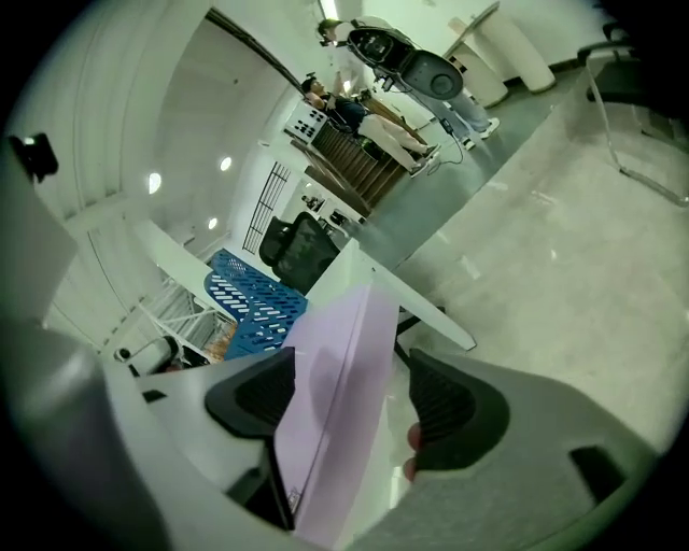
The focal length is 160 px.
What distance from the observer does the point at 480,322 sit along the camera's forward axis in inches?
27.05

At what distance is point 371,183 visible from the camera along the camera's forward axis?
8.805ft

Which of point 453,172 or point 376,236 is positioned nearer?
point 453,172

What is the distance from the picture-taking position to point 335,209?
298.0cm

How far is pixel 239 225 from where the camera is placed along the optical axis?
6.996 m

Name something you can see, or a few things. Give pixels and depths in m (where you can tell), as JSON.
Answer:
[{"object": "holder", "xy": [252, 302], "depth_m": 0.344}, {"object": "folder", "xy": [346, 355]}]

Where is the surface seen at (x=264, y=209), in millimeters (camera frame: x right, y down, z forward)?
(-3728, -2838, 6643)

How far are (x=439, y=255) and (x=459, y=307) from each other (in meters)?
0.345

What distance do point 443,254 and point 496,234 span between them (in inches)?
14.17

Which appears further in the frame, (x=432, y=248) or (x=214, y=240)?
(x=214, y=240)

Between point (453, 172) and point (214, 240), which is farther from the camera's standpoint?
point (214, 240)

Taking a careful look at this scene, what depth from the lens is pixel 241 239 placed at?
289.31 inches

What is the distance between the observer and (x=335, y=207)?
2843mm

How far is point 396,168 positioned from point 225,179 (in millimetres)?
6922

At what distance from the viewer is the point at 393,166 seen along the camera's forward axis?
2360 millimetres

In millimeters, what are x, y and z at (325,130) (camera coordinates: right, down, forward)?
(-710, -4794, 4470)

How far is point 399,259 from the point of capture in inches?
43.19

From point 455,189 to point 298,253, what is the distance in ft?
3.847
